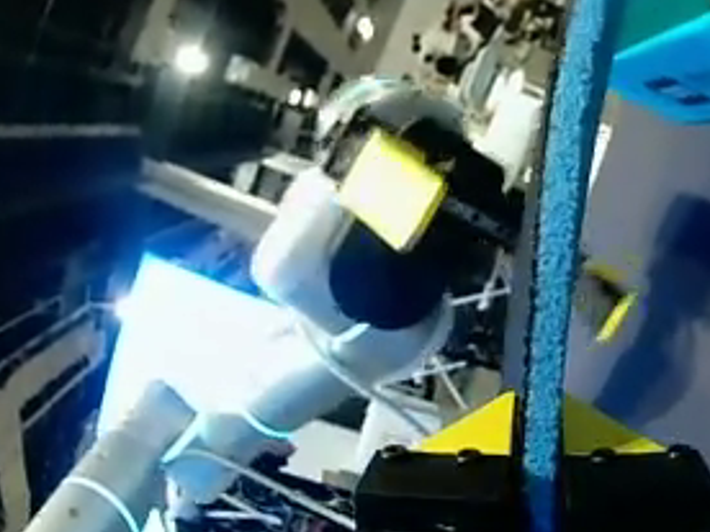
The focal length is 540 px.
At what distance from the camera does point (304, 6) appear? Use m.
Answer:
I'd estimate 7.129 m.
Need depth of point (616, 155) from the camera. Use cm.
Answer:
Close to 68.9 cm.
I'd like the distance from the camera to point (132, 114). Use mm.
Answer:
Its depth is about 5966 mm.
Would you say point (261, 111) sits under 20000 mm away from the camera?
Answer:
Yes.
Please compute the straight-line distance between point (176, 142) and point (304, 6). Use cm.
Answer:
Looks like 261.6 cm.
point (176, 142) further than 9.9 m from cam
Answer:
No.
